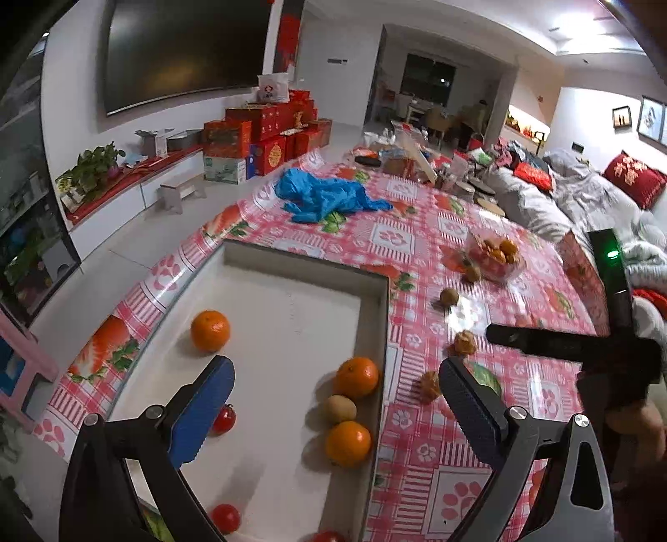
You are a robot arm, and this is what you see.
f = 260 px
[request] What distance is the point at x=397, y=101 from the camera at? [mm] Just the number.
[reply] 4108
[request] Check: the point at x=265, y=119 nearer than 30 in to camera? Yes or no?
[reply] No
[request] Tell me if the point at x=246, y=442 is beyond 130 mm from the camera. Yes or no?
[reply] Yes
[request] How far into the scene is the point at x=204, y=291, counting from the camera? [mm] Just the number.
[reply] 271
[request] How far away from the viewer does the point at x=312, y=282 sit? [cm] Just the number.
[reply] 31.0
